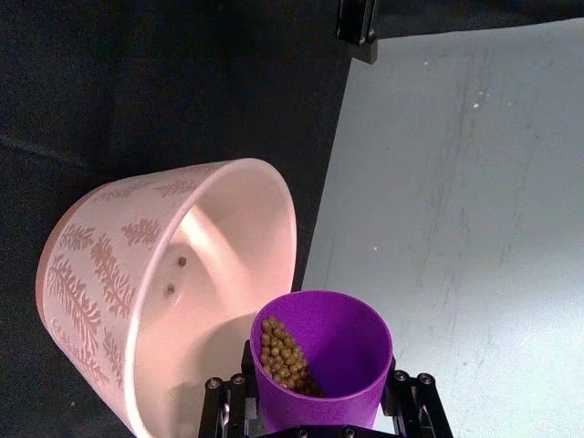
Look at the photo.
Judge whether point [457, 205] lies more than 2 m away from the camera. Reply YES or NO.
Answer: NO
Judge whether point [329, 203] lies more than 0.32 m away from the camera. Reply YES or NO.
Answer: YES
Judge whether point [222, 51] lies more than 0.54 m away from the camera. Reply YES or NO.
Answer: NO
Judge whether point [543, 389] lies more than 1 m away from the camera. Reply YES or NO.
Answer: NO
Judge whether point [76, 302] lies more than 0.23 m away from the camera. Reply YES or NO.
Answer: NO
